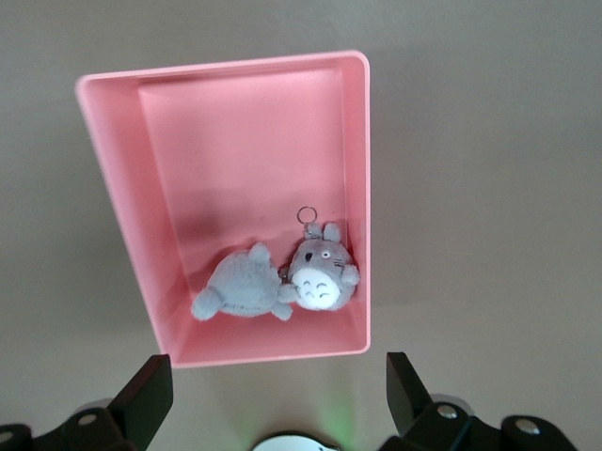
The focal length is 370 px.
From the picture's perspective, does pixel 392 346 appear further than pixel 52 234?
Yes

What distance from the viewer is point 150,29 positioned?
360 millimetres

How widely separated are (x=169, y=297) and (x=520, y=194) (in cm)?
44.8

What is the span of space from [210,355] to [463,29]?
1.487 ft

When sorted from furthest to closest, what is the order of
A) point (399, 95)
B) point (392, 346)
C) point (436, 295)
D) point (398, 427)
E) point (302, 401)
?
point (302, 401), point (392, 346), point (436, 295), point (399, 95), point (398, 427)

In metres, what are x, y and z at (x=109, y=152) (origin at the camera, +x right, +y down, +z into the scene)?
(-0.178, -0.068, 0.332)

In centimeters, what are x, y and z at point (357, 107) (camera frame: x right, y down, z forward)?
(5.0, -10.9, 33.1)

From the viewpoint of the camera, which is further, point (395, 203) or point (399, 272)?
point (399, 272)

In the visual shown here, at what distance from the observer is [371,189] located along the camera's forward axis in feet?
1.439

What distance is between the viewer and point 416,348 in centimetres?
54.9

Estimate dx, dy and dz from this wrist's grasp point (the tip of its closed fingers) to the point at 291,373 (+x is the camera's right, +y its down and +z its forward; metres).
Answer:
(-0.008, 0.168, 0.400)

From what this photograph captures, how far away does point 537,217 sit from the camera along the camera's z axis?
0.461 meters

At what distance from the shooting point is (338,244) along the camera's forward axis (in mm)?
436

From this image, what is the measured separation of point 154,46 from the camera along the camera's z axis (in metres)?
0.367

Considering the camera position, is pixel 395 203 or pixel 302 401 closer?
pixel 395 203

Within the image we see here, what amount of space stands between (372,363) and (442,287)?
0.164m

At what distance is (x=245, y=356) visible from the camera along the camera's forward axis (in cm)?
42.8

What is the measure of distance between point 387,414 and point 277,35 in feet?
1.944

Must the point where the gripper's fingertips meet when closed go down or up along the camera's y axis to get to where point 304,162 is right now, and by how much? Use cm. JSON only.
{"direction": "up", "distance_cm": 13.5}

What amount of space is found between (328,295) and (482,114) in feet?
0.876

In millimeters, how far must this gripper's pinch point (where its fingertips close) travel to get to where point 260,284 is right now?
258

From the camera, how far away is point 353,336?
44.2 cm

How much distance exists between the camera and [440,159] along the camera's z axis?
42.4 cm

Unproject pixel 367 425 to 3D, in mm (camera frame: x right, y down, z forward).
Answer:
(110, 341, 620)

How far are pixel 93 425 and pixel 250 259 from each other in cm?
32.2

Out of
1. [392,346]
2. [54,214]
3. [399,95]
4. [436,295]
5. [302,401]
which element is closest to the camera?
[399,95]

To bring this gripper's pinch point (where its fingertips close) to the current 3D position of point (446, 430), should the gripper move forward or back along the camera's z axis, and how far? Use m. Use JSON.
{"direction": "back", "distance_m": 0.068}
